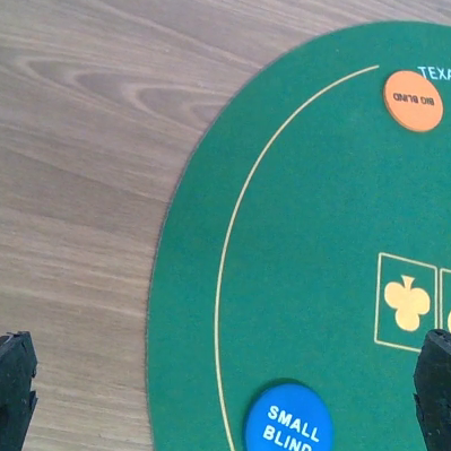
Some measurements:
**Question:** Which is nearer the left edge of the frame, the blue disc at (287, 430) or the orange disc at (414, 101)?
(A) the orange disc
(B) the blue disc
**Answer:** B

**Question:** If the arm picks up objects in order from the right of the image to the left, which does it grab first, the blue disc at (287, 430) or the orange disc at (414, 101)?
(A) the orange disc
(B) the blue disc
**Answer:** A

